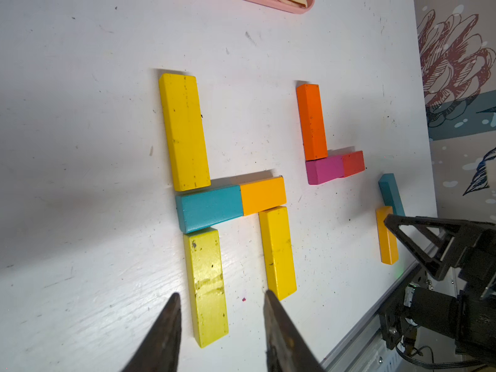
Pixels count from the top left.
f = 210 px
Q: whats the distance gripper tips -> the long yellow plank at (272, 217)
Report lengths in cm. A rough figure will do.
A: I'd put it at 14 centimetres.
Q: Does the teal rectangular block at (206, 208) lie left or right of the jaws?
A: Left.
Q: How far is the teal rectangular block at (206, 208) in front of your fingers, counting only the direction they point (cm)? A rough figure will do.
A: Approx. 9 centimetres.
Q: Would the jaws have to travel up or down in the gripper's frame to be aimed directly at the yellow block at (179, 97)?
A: In the tool frame, pointing straight at the yellow block at (179, 97) requires the gripper to move up.
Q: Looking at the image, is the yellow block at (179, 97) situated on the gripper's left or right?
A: Left!
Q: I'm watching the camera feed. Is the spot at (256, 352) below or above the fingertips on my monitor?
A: The spot at (256, 352) appears below the fingertips in the shot.
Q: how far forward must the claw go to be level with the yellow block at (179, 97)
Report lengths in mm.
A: 122 millimetres along the approach axis.
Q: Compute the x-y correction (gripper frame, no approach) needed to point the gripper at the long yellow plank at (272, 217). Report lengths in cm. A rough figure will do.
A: Move the gripper 5 centimetres right and 4 centimetres down.
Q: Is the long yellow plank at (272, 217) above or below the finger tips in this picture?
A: In the picture, the long yellow plank at (272, 217) is above the finger tips.
